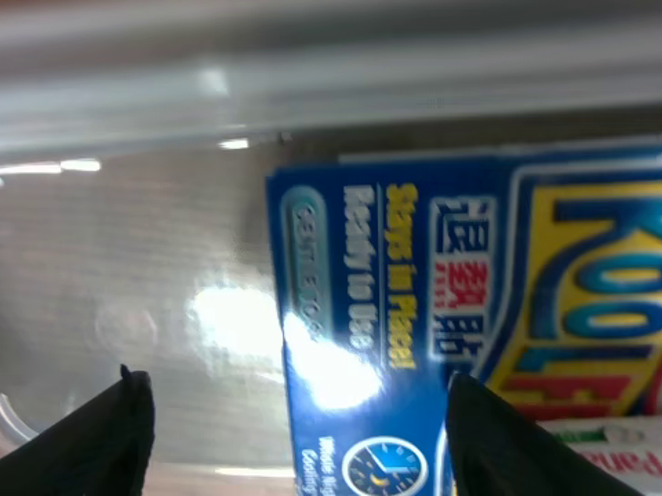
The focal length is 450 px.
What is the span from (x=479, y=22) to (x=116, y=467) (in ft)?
0.41

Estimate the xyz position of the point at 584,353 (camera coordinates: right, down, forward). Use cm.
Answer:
(5.2, 2.2, 9.7)

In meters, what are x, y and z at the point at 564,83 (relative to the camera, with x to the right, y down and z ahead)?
(0.058, -0.041, 0.114)

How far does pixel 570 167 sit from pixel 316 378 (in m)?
0.07

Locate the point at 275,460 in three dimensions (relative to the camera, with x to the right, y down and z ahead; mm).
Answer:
(-19, 72, 151)

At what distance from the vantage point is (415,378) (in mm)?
101

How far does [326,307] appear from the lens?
3.86 inches

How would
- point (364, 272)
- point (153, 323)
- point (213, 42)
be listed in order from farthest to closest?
point (153, 323)
point (213, 42)
point (364, 272)

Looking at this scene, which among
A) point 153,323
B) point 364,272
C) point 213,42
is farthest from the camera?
point 153,323

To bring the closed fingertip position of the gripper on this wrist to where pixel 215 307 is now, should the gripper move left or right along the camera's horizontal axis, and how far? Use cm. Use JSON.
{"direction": "left", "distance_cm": 2.9}

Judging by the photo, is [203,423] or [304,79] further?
[203,423]

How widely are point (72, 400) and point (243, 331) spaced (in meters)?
0.07

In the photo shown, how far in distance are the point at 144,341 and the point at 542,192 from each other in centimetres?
12.1

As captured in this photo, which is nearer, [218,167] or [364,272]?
[364,272]

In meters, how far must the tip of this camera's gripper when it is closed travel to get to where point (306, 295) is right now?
0.02

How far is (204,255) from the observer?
0.433 feet

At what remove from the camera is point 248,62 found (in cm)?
11.7

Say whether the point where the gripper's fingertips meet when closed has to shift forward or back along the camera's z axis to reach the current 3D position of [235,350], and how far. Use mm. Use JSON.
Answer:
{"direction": "forward", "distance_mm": 45}

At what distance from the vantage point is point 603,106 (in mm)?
115

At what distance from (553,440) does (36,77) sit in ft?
0.49

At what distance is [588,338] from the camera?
0.314 ft

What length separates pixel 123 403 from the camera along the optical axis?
0.253ft

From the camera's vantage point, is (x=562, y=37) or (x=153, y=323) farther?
(x=153, y=323)

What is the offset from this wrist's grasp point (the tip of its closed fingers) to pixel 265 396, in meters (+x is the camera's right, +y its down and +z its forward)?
(-0.014, 0.014, 0.049)

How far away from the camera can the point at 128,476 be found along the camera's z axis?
0.267 ft

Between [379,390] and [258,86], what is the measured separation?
0.08 m

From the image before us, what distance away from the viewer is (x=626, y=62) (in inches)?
4.42
